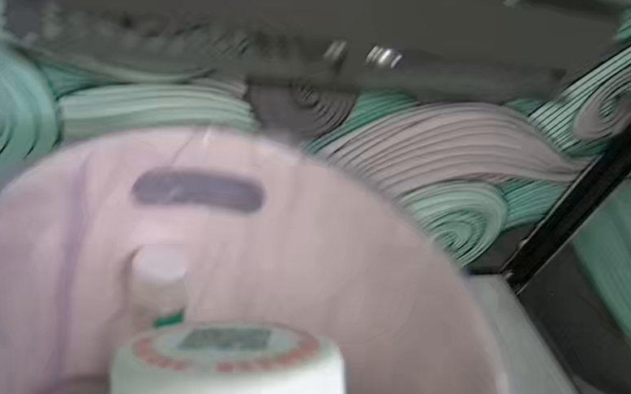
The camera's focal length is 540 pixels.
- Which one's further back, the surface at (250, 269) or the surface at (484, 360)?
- The surface at (250, 269) sits farther back.
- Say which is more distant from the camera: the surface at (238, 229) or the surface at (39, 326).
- That's the surface at (238, 229).
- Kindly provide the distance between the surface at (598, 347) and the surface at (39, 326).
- I get 0.757 meters.
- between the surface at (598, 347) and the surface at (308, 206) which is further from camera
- The surface at (598, 347) is further away.
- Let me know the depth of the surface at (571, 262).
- Estimated at 0.851 meters.
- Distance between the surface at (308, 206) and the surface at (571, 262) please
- My estimate is 0.615 meters.
